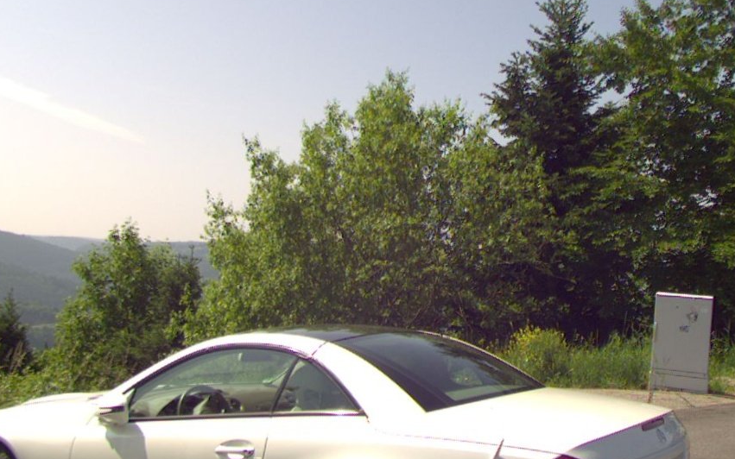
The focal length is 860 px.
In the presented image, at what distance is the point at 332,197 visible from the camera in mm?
17543

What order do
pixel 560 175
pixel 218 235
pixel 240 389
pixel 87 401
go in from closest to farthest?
pixel 87 401 → pixel 240 389 → pixel 560 175 → pixel 218 235

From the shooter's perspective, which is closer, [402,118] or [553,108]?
[402,118]

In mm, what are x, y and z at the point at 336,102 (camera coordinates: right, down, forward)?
(-684, -2614, 18593)

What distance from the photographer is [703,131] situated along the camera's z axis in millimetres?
19606

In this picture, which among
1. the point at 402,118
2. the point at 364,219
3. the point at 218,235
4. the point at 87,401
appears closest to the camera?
the point at 87,401

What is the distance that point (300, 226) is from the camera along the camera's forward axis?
1796cm

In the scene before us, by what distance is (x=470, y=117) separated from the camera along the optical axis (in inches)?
743

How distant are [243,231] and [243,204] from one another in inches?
23.4

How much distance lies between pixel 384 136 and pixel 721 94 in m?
6.32

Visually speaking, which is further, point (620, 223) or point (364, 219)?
point (620, 223)

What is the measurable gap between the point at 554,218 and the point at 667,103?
3103mm

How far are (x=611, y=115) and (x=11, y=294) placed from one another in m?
25.2

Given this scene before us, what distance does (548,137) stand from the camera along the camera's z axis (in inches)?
765

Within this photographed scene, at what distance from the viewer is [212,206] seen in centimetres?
1915

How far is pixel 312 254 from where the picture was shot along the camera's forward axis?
19.2 metres

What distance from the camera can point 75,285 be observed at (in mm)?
29132

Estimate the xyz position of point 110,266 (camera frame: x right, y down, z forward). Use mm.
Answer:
(-8758, 1205, 28994)

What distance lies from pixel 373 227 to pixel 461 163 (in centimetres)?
197

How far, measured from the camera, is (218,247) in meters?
19.1

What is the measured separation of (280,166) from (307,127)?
955mm

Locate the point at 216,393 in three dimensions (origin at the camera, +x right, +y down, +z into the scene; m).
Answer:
(-0.83, 0.86, 4.62)

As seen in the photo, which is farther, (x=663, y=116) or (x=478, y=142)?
(x=663, y=116)
